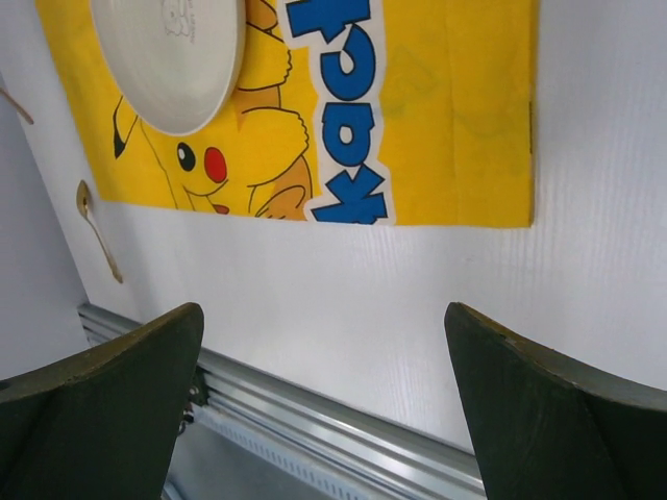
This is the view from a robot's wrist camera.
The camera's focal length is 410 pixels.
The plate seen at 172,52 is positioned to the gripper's left.
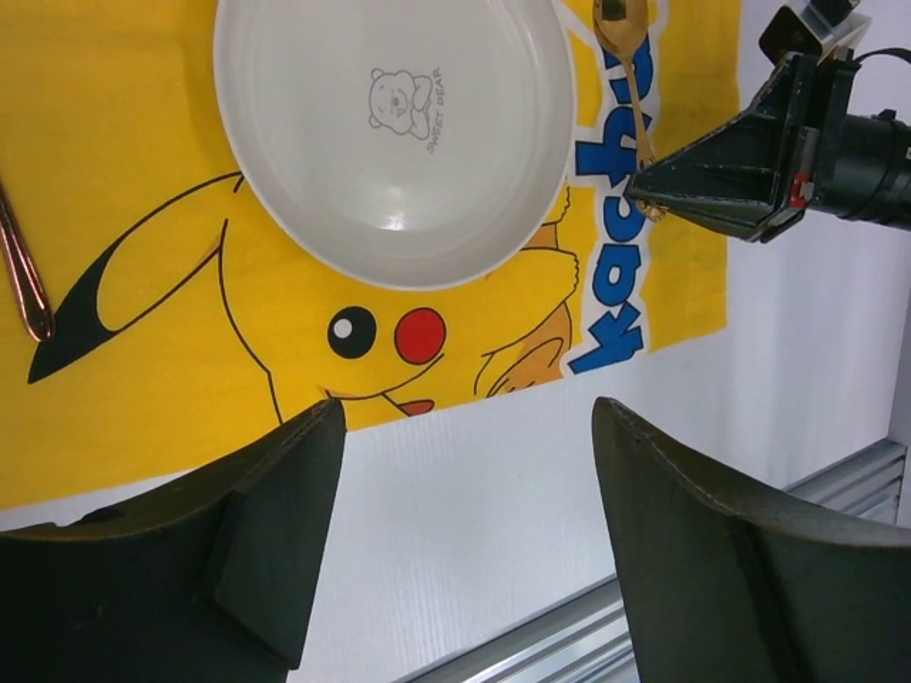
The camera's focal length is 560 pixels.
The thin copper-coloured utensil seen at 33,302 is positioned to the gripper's left.
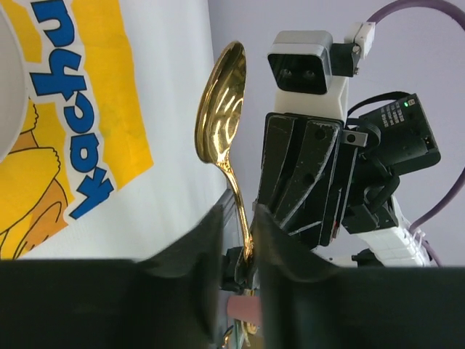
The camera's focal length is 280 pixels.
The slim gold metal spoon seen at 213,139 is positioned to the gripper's left.
